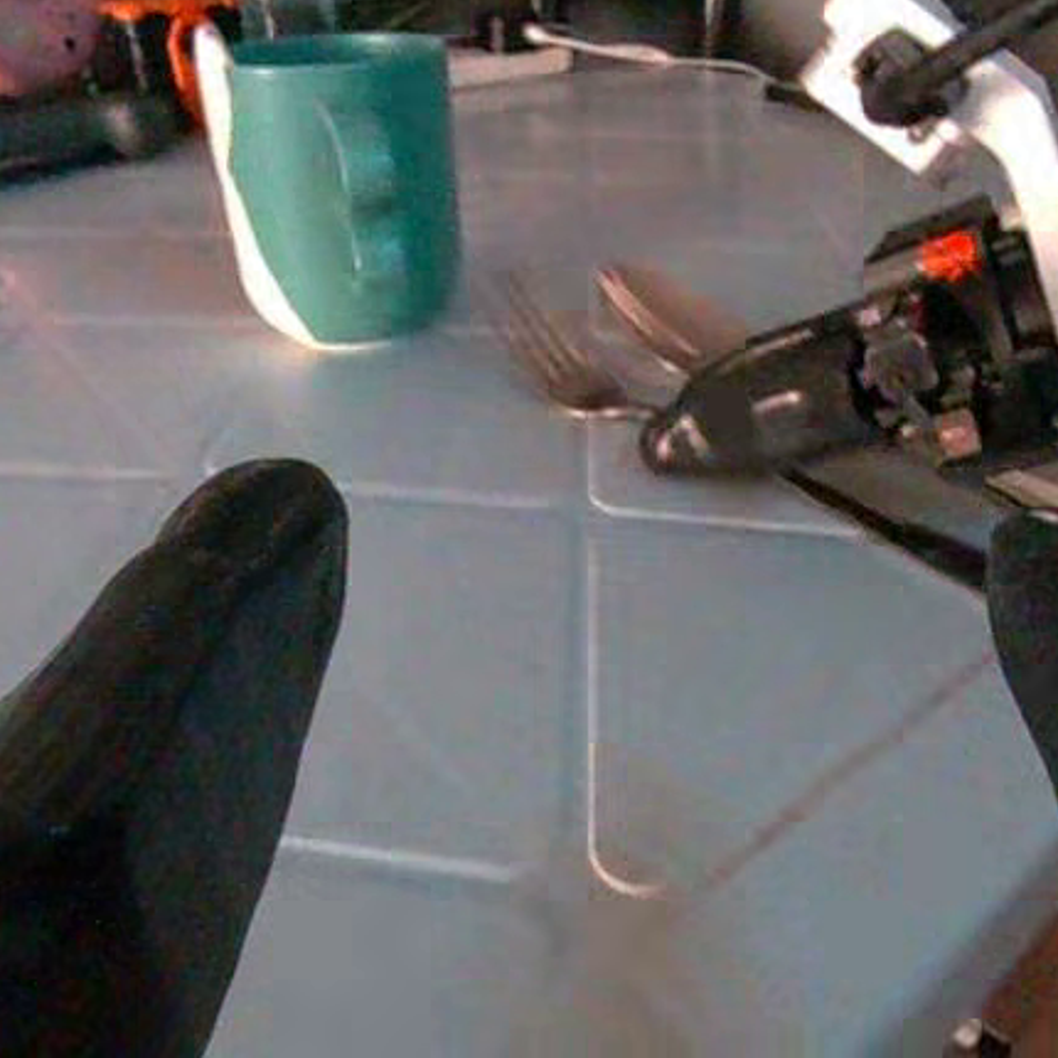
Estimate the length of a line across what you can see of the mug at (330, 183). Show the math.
Actual size: about 7.2 cm
Edges: (222, 191), (452, 176)
Apparent size = sqrt((452 - 222)^2 + (191 - 176)^2) = 230 px
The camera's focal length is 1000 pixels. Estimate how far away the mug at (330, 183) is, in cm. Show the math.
Distance from the camera = focal length * actual size / apparent size = 1000 * 7.2 / 230 = 31.3 cm
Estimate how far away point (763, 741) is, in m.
0.185
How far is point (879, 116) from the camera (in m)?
0.192
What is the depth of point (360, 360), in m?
0.329
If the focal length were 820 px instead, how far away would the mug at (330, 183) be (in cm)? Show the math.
Distance from the camera = focal length * actual size / apparent size = 820 * 7.2 / 230 = 25.7 cm
